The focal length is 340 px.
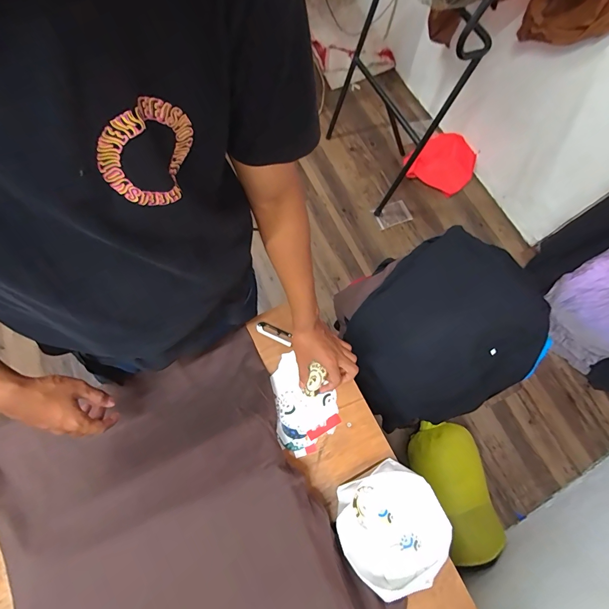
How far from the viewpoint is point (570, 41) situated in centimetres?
122.2

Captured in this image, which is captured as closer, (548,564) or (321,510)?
(321,510)

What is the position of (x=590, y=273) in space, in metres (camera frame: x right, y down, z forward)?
(1.245, -0.136, 1.494)

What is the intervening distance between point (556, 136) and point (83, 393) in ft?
6.337

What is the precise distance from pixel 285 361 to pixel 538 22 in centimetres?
146.5

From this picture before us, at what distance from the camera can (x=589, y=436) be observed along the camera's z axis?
1474mm

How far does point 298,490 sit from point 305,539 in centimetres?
6.7

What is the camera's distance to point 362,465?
63.6 cm

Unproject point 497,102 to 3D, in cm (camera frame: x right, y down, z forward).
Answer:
(91.0, -95.5, 162.3)

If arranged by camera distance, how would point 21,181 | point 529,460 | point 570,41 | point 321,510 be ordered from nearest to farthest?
point 21,181 → point 321,510 → point 570,41 → point 529,460

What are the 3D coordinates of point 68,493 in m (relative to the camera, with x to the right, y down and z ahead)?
(-0.389, 0.311, 0.567)

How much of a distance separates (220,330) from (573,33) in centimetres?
161.7

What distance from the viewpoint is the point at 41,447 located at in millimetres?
605

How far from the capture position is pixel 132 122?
0.701 ft

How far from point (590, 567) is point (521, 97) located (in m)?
2.106

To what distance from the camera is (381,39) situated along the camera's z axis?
2.036 meters

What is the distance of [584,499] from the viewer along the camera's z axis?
1633mm

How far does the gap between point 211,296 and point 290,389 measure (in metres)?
0.286

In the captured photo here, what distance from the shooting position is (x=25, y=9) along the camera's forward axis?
15.8 centimetres

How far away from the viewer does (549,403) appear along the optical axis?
4.969 ft

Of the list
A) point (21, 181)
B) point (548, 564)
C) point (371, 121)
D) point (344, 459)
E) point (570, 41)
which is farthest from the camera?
point (371, 121)

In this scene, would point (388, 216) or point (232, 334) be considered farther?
point (388, 216)
